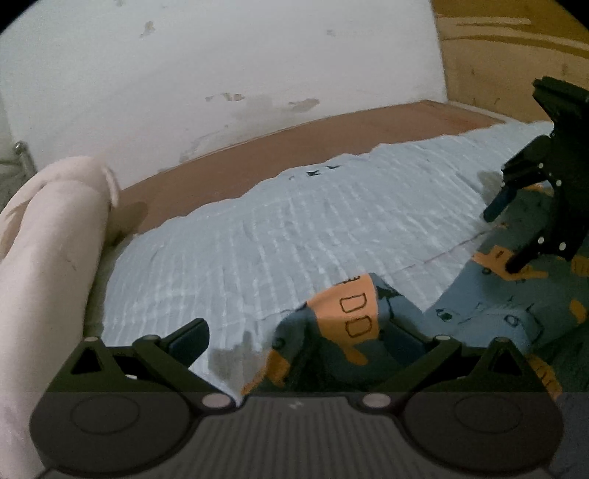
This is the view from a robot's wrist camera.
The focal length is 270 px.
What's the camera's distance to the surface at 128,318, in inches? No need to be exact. ~11in
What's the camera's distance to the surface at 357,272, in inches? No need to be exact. ~10in
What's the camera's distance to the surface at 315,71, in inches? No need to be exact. ~41in
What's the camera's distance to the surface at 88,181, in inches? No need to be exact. ~19in
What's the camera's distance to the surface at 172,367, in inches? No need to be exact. ~3in
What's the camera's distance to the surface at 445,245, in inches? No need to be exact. ~10in
